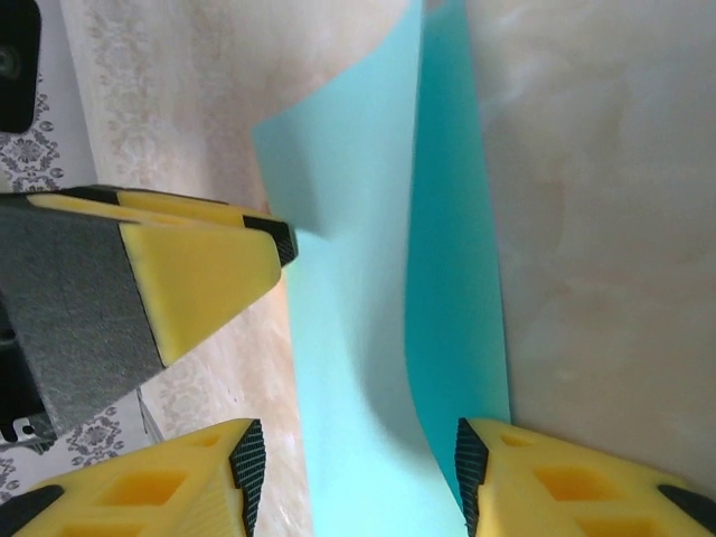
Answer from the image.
| distance from camera to the surface at [275, 422] (cm) | 20.6 |
| excess range of the surface at [356, 481] relative to the surface at [436, 134] (cm) | 6.1 |
| the surface at [69, 261] depth from viewpoint (cm) | 9.8 |
| the surface at [637, 149] observed depth (cm) | 6.3 |
| sensor-to-surface at [506, 224] distance (cm) | 8.3 |
| the surface at [15, 261] z distance from camera (cm) | 9.6 |
| the surface at [637, 149] distance from the surface at [275, 422] (cm) | 18.6 |
